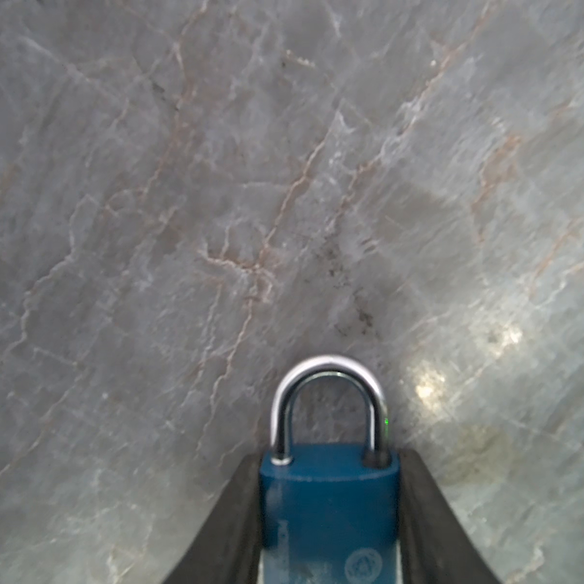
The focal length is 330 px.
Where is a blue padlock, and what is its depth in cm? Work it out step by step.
Position in the image: (328, 491)
Endpoints: (260, 469), (399, 469)
Size in the image = 399 − 260 = 139 px
Physical size ≈ 3.4 cm
Depth = focal length × physical size / size in the image = 330 × 3.4 / 139 = 8.1 cm
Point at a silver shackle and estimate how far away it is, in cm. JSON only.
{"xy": [325, 366], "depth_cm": 9.0}
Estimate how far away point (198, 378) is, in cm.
9.5
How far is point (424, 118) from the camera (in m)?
0.08
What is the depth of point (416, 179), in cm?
8.6
